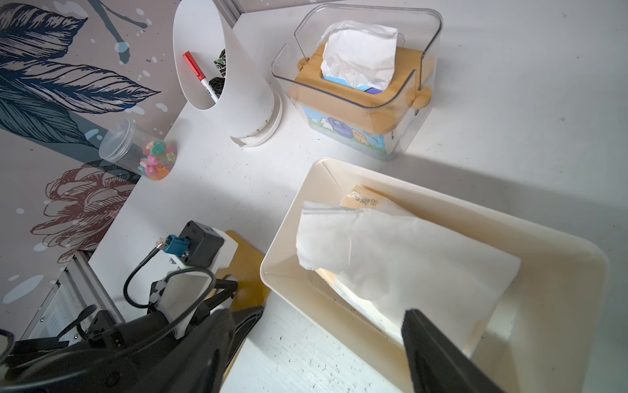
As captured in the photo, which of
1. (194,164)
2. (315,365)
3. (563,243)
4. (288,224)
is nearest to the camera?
(563,243)

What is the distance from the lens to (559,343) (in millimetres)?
133

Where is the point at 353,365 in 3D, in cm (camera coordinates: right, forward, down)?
(4.1, 23.4, 17.0)

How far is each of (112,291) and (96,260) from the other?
4.42 inches

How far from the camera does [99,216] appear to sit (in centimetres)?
54.9

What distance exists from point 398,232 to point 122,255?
554mm

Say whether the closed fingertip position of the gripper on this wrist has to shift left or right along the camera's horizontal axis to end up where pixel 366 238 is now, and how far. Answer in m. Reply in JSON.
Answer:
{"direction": "right", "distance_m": 0.038}

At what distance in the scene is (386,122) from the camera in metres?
0.240

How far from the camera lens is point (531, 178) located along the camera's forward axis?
0.231m

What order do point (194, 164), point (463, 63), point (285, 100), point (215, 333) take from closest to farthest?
point (215, 333) → point (463, 63) → point (285, 100) → point (194, 164)

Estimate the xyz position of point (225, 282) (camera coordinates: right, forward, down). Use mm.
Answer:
(-124, 306, 114)

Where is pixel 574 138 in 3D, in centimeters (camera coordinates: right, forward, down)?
(27.0, 22.8, -5.4)

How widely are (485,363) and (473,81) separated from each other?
0.301m

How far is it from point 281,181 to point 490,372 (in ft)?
1.027

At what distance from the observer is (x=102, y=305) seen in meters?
0.423

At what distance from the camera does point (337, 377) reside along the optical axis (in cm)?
23.6

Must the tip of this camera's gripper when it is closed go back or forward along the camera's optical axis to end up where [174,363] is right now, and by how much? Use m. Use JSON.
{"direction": "back", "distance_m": 0.029}

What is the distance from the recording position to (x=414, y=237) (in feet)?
0.498

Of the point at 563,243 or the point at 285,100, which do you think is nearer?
the point at 563,243

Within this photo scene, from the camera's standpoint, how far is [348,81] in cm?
28.6

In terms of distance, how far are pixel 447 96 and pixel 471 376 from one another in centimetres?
32.3

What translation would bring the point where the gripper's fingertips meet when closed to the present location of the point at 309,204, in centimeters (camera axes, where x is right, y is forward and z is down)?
(-0.4, 5.6, -4.4)

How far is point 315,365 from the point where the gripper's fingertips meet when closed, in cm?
20.1

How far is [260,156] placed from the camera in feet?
1.303

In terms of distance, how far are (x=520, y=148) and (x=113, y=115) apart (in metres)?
0.765

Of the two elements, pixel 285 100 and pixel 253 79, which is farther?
pixel 285 100

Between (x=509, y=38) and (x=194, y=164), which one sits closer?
(x=509, y=38)
